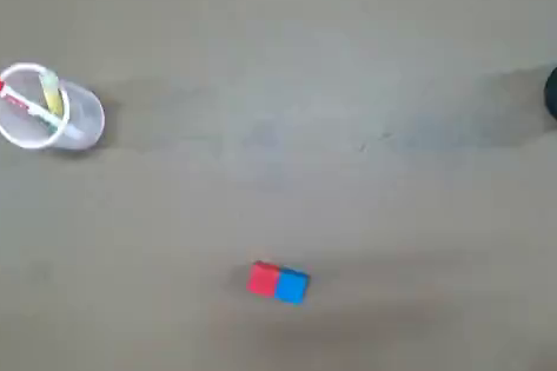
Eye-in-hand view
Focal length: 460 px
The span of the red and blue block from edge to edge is 4.0 cm.
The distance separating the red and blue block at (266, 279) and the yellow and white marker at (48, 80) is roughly 33.0 cm.
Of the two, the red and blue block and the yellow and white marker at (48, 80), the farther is the red and blue block.
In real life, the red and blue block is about 7.1 cm long.
